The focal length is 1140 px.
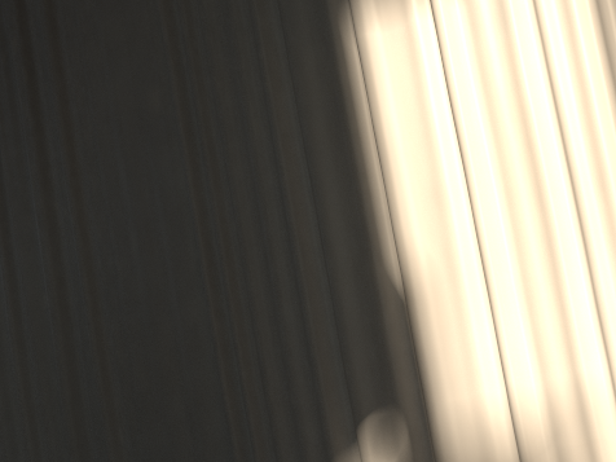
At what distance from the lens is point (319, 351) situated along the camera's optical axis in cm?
759

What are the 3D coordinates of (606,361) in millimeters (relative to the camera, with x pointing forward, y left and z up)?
(6561, -1759, -766)

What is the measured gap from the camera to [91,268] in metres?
8.81

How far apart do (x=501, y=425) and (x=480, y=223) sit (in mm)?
1250

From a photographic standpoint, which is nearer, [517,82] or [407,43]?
[517,82]

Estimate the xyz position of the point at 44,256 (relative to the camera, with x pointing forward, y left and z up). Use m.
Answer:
(9.01, 2.02, -0.21)

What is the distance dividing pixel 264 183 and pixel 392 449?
2.05 m

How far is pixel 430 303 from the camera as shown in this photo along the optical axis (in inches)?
283

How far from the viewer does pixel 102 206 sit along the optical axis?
28.9 ft

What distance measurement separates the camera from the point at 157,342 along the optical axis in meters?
8.38

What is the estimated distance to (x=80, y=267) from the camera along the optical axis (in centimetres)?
879

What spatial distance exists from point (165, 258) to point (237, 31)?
1.69m

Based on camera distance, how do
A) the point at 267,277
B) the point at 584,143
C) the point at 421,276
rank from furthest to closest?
the point at 267,277
the point at 421,276
the point at 584,143

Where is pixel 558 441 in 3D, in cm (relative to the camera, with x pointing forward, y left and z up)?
(663, -150, -126)

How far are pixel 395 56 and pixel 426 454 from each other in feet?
8.47

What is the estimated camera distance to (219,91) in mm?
8225

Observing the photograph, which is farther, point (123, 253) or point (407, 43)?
point (123, 253)

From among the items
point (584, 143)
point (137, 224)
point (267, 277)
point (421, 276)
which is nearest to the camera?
point (584, 143)

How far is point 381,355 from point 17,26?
163 inches

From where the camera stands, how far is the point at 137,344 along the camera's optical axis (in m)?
8.50

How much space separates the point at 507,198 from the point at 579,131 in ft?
1.96

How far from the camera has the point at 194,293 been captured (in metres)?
8.26
